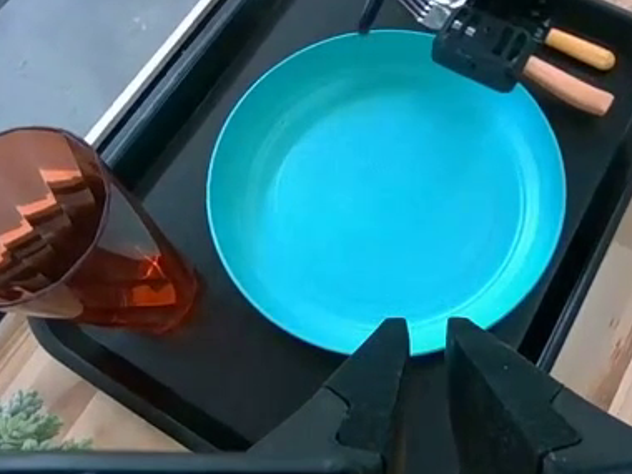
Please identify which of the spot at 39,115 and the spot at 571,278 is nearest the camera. The spot at 571,278 is closer to the camera.
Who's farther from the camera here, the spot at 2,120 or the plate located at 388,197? The spot at 2,120 is the more distant one.
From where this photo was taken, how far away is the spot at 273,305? Roughly 14.7 inches from the viewpoint.
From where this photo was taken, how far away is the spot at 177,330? Depth: 15.6 inches.
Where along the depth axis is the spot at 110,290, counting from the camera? 11.5 inches or so.
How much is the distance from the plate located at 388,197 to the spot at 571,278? It comes to 5.7 inches.
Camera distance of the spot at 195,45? 18.2 inches, roughly.
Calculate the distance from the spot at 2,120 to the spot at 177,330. ~58.5 inches
